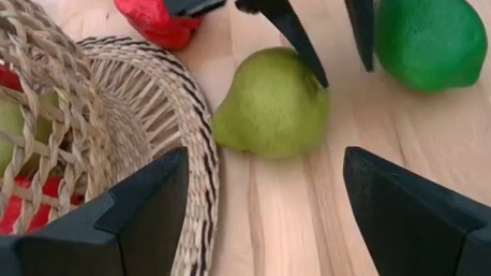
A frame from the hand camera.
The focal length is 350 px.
If you faced the camera, which of your ears, left or right, would be farther from the bright green lime?
Answer: Right.
Suppose you tipped the photo onto its side so its top edge faced right. Which of the yellow-green pear or the bright green lime would sit nearer the right edge?
Answer: The bright green lime.
In which direction, leftward or rightward from the camera, would a sideways sweep of the yellow-green pear bring it into contact with the bright green lime?
Answer: Rightward.
